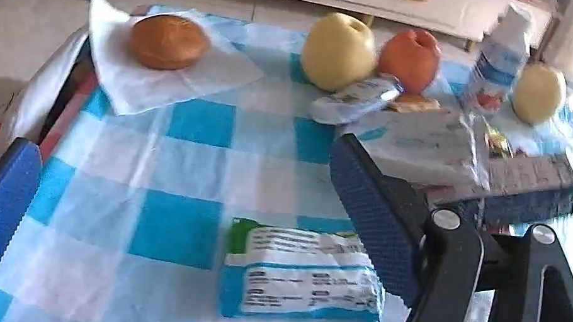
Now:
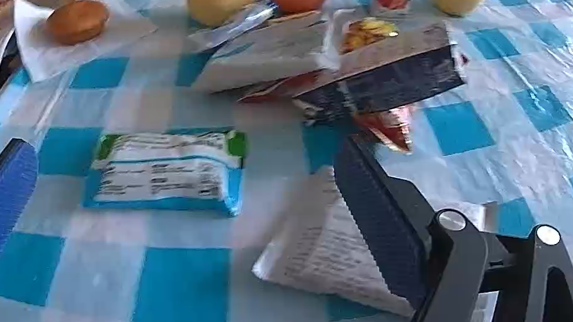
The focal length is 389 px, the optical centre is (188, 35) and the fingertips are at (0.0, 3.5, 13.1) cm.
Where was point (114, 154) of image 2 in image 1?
[259, 252]
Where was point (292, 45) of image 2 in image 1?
[437, 147]
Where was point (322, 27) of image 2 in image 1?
[465, 133]
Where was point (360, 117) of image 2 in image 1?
[483, 232]
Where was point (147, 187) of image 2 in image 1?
[306, 299]
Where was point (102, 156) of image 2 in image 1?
[236, 248]
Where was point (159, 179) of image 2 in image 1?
[321, 291]
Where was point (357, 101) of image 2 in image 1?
[486, 217]
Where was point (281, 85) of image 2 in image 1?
[422, 190]
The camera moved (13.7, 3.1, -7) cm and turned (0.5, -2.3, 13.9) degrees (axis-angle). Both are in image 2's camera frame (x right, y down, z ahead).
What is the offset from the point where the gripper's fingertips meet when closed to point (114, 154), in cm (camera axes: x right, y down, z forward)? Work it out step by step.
In image 1: (259, 252)
Lens distortion: too large to triangulate
Depth ≈ 27.2 cm
Right of the camera ≈ -5.4 cm
Down from the camera ≈ 8.7 cm
Offset = (right, down, depth) − fingertips = (-5.4, 8.7, 27.2) − (0.0, 3.5, 13.1) = (-5.4, 5.2, 14.1) cm
Between the fingers? no
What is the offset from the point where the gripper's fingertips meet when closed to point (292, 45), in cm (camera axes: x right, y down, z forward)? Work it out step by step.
In image 1: (437, 147)
Lens distortion: too large to triangulate
Depth ≈ 31.4 cm
Right of the camera ≈ 8.6 cm
Down from the camera ≈ 0.8 cm
Offset = (right, down, depth) − fingertips = (8.6, 0.8, 31.4) − (0.0, 3.5, 13.1) = (8.6, -2.7, 18.3) cm
Between the fingers? no
